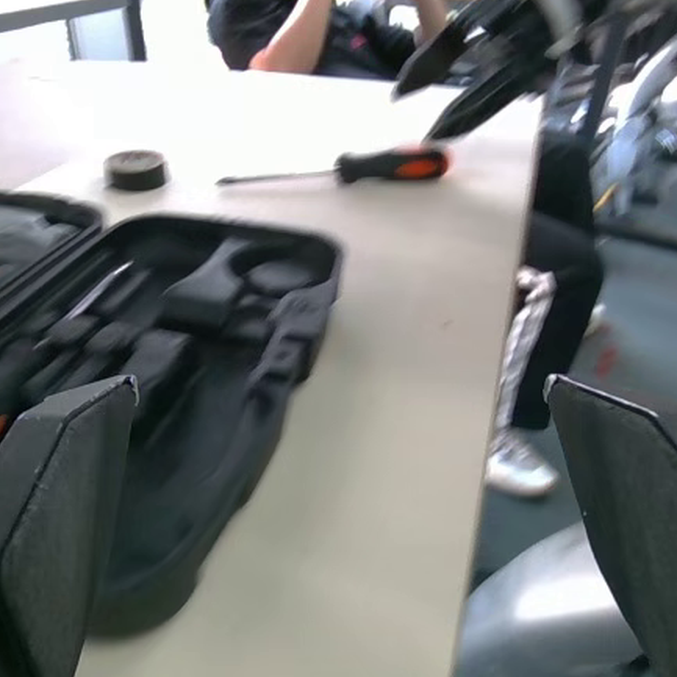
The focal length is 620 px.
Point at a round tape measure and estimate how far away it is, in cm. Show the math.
Position in the image: (132, 169)
Endpoints: (105, 171), (166, 171)
Size in the image = 166 - 105 = 61 px
True size: about 4.6 cm
Distance from the camera = focal length * true size / size in the image = 620 * 4.6 / 61 = 46.8 cm
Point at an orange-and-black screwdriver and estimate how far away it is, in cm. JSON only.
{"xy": [424, 161], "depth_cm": 48.3}
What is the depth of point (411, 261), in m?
0.379
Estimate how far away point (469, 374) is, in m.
0.287
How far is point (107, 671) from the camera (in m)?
0.174
